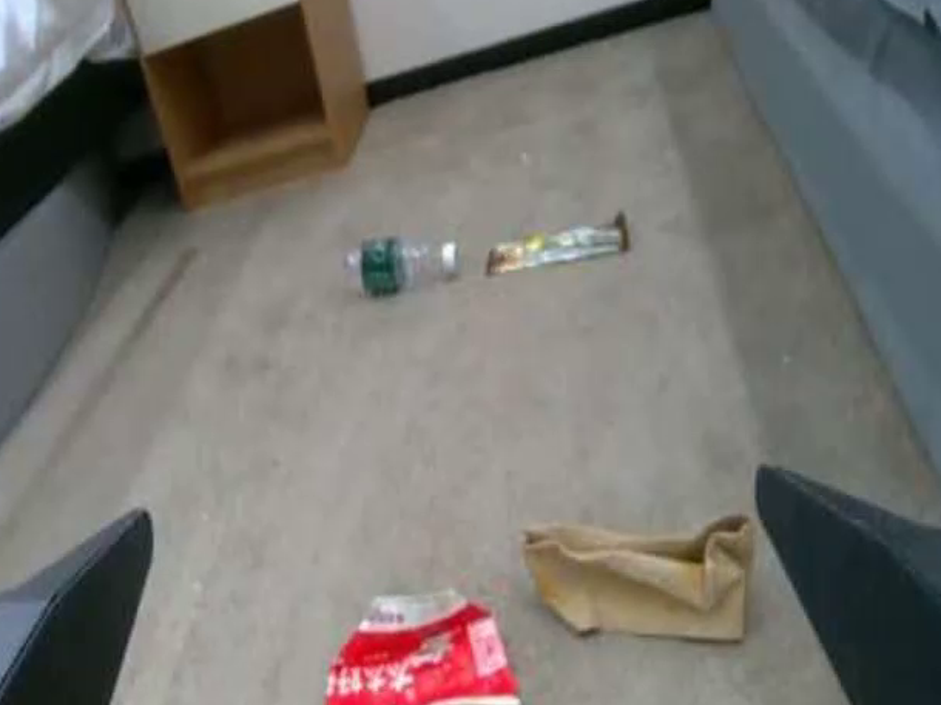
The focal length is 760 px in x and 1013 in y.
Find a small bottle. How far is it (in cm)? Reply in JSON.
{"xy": [398, 264], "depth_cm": 116.3}
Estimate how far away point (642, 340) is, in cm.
91.4
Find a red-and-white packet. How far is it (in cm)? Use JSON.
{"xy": [420, 667], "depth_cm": 64.1}
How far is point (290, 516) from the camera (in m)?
0.869
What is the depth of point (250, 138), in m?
1.736
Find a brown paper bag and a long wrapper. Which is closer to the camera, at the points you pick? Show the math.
Brown paper bag: pixel (644, 579), depth ≈ 61.0 cm
Long wrapper: pixel (560, 242), depth ≈ 112.7 cm
Compare the depths: 61.0 < 112.7
Closer: brown paper bag
